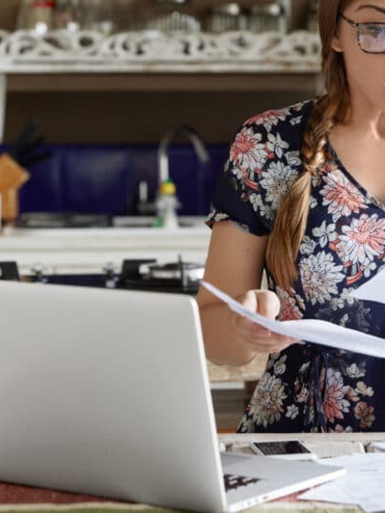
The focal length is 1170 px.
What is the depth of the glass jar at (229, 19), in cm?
425.8
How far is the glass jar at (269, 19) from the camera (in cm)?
425.0
